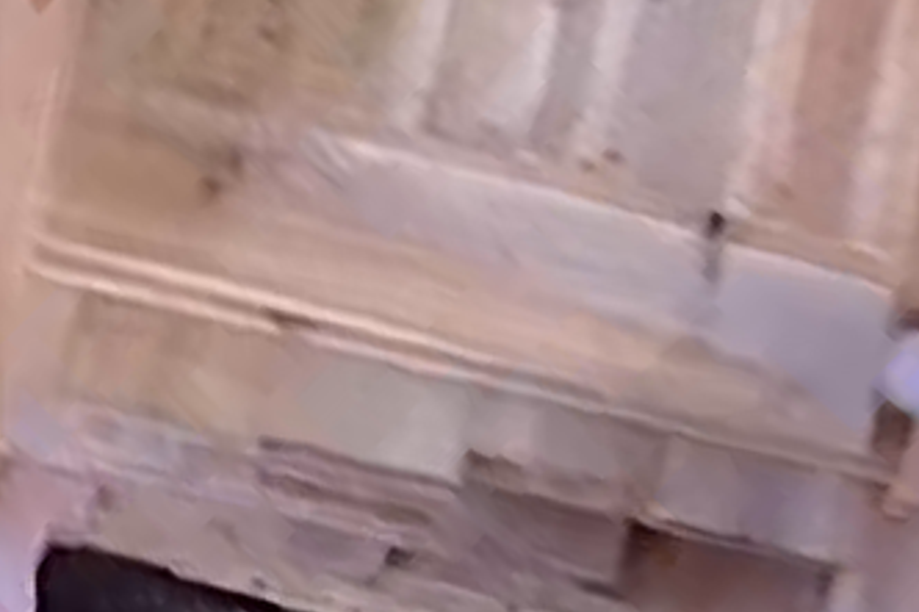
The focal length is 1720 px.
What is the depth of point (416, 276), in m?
0.59
